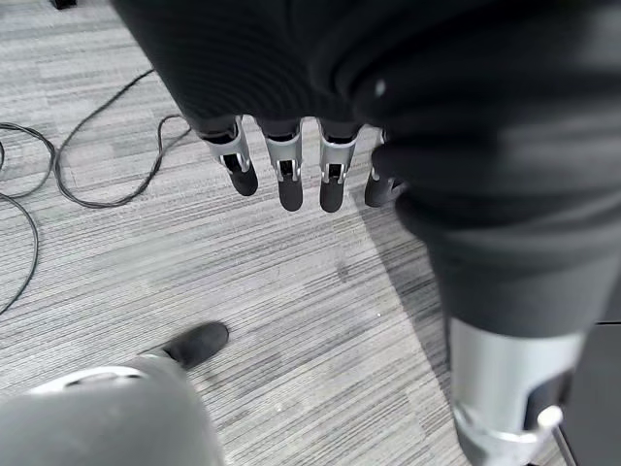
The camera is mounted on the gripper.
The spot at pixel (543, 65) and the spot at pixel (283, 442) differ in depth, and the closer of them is the spot at pixel (543, 65).
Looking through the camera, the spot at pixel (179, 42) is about 0.063m away.
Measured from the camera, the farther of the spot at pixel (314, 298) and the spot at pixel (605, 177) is the spot at pixel (314, 298).
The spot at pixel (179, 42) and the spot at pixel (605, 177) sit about 0.079m from each other.
